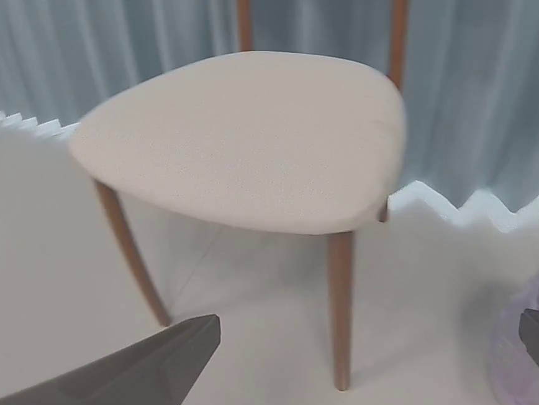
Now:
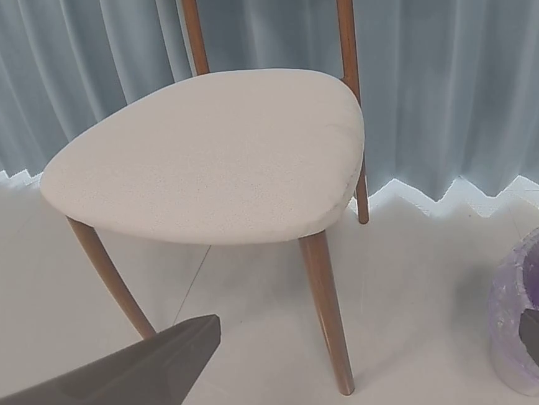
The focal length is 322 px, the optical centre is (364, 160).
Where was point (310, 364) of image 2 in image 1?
[311, 354]
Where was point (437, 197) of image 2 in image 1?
[459, 205]
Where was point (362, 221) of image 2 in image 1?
[381, 219]
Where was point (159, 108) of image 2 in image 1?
[200, 79]
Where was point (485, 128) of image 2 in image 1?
[519, 145]
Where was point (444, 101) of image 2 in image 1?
[483, 111]
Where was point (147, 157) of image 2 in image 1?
[184, 127]
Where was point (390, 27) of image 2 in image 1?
[440, 30]
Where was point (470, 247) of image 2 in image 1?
[485, 262]
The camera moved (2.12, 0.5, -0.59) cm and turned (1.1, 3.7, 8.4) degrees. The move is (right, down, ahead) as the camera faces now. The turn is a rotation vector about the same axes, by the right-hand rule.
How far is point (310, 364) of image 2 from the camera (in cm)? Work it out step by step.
In image 1: (311, 354)
Lens distortion: too large to triangulate
Estimated depth ~ 52.6 cm
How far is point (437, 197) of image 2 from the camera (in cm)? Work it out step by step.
In image 1: (459, 205)
Lens distortion: small
Without the rotation = (459, 205) rotated by (-1.1, -3.7, -8.4) degrees = (443, 198)
Shift in x = 443 - 437 = 6 px, too small to triangulate
Estimated depth ~ 83.2 cm
